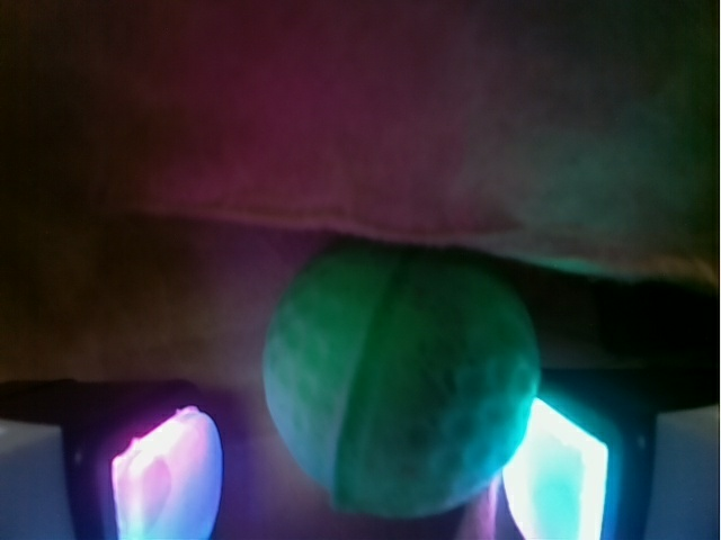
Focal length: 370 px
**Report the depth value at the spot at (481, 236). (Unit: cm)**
About 8.3 centimetres

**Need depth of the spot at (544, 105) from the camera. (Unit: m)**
About 0.079 metres

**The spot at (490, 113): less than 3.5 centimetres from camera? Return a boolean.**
False

